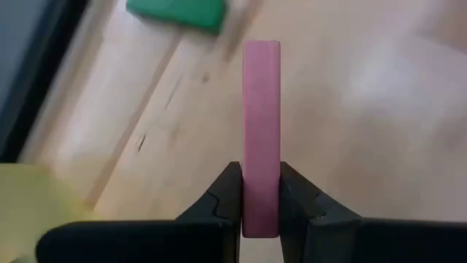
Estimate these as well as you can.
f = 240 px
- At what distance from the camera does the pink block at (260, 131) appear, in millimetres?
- 82 mm.
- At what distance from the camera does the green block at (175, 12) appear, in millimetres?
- 162 mm.
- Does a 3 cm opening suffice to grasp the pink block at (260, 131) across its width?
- Yes.
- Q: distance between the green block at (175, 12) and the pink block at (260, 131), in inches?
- 5.0 in.
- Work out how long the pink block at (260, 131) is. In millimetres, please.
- 69 mm.
